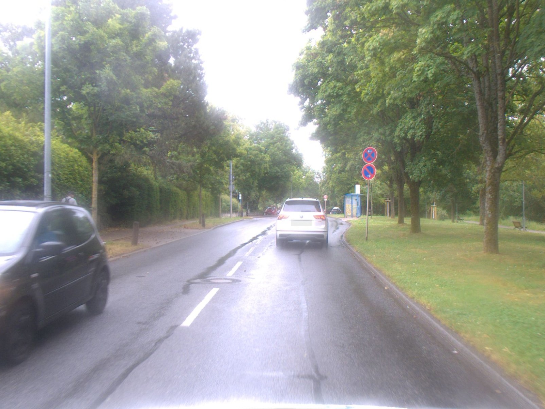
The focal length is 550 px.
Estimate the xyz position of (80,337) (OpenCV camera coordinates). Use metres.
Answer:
(-2.15, 1.42, 6.22)

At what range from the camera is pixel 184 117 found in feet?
87.4

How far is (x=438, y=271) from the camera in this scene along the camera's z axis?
430 inches

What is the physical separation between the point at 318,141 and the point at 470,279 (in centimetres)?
1666

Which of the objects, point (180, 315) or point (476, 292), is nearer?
point (180, 315)

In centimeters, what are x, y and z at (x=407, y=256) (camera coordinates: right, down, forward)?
(355, 129, 1436)

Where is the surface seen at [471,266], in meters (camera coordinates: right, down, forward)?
(4.19, 1.24, 11.49)

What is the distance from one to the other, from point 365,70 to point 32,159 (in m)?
10.3

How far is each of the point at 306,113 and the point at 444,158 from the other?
704cm

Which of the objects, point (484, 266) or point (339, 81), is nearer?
point (484, 266)

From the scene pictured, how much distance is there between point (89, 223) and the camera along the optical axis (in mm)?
7513

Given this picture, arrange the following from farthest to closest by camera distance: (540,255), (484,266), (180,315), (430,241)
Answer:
(430,241) → (540,255) → (484,266) → (180,315)

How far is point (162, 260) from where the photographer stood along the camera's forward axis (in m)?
14.4

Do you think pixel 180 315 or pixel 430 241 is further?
pixel 430 241

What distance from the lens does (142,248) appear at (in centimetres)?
1736

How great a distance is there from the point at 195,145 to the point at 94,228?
804 inches

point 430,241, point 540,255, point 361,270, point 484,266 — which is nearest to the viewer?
point 484,266

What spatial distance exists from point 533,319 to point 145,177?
25920 millimetres

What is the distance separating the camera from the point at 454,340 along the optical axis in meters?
6.11

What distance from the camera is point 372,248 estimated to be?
16523 mm

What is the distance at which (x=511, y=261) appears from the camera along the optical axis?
1194 cm

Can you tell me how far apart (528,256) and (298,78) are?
43.2 ft

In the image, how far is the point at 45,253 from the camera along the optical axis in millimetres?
6020
